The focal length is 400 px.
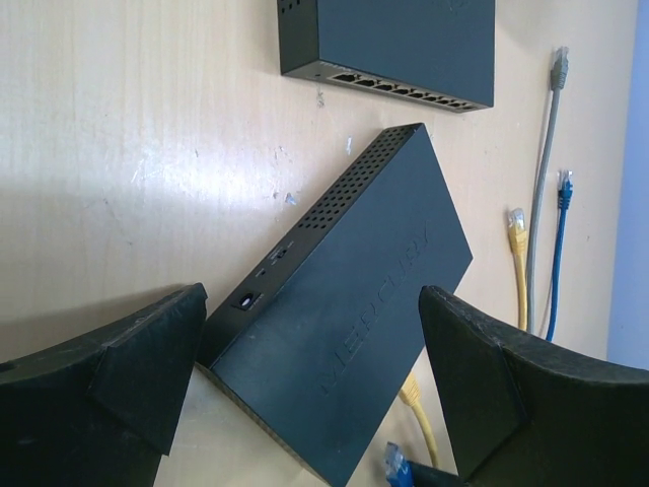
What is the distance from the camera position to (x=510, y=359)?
0.259ft

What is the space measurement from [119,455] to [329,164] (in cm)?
14.5

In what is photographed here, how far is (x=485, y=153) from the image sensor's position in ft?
1.011

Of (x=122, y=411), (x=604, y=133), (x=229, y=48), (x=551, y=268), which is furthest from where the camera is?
(x=604, y=133)

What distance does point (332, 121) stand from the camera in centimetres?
19.4

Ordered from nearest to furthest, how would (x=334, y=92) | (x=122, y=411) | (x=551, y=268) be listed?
(x=122, y=411) < (x=334, y=92) < (x=551, y=268)

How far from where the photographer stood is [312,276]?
0.160m

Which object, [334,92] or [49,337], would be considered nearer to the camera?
[49,337]

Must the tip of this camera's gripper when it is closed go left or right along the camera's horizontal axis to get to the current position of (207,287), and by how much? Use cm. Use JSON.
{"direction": "left", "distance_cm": 4.1}

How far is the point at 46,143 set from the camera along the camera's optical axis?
0.380 feet

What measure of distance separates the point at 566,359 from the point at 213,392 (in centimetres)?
12.9

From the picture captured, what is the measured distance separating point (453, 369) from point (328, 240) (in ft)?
0.240

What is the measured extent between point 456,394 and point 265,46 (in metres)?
0.150

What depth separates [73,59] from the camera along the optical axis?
119 millimetres

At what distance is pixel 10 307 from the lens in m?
0.113

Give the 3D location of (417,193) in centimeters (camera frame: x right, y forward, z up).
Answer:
(4.6, 20.5, 2.9)

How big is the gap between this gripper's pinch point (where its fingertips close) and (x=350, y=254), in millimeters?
32

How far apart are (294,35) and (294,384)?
0.460ft

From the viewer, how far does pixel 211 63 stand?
5.87 inches

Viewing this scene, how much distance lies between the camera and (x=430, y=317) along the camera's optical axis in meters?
0.136

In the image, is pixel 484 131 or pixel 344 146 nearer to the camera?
pixel 344 146

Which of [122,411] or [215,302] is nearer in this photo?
[122,411]

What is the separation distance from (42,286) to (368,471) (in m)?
0.200

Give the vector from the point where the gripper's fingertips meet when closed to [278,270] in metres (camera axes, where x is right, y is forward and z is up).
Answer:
(-0.014, 0.010, 0.008)

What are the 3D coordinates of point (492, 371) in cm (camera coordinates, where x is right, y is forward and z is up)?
(3.6, 8.6, -2.7)

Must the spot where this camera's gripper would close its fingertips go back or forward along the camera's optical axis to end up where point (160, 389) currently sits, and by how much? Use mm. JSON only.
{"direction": "back", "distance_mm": 38}

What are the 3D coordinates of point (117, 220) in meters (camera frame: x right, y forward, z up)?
(-0.070, 0.130, 0.009)
